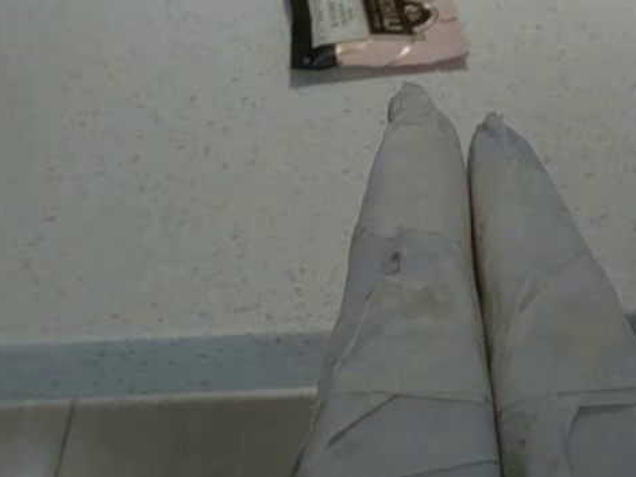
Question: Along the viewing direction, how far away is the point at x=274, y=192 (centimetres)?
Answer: The camera is 38.1 centimetres from the point at x=274, y=192.

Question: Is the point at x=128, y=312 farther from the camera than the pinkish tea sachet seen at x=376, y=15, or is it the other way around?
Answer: The pinkish tea sachet seen at x=376, y=15 is deeper.

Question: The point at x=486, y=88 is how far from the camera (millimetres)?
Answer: Maybe 416 millimetres.

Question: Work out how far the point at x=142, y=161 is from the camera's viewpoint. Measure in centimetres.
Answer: About 40.3 centimetres from the camera.

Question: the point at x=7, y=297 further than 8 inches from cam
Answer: yes

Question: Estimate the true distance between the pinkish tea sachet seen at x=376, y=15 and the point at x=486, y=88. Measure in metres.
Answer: Close to 0.082 metres.

